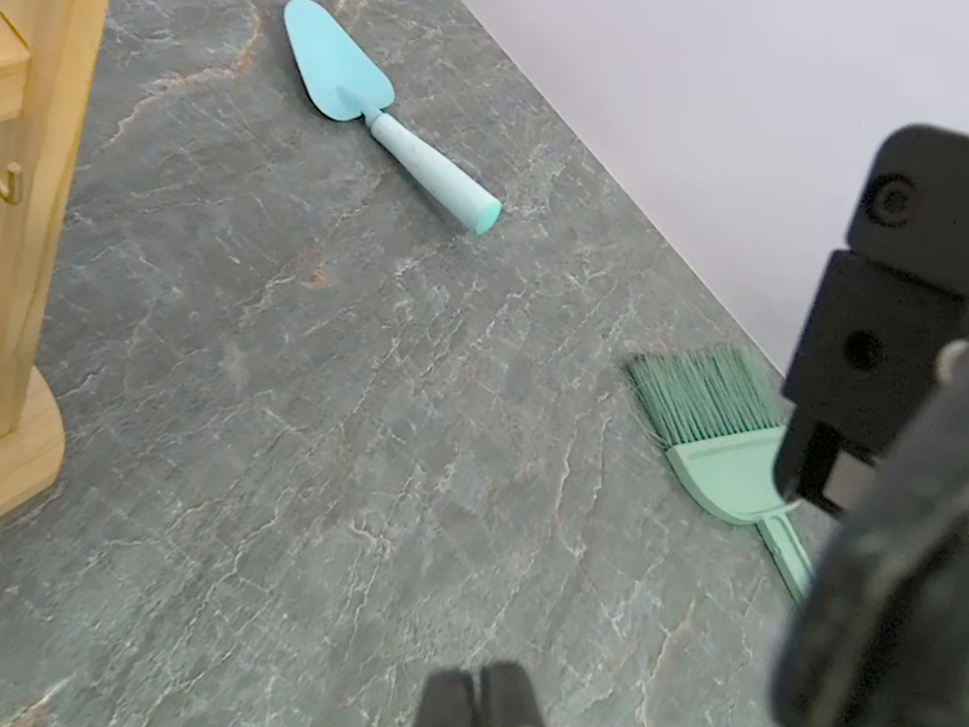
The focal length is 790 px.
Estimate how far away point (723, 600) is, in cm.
45.1
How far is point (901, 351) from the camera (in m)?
0.110
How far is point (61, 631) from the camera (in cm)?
28.9
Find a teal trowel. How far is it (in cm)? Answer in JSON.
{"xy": [349, 86], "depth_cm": 54.2}
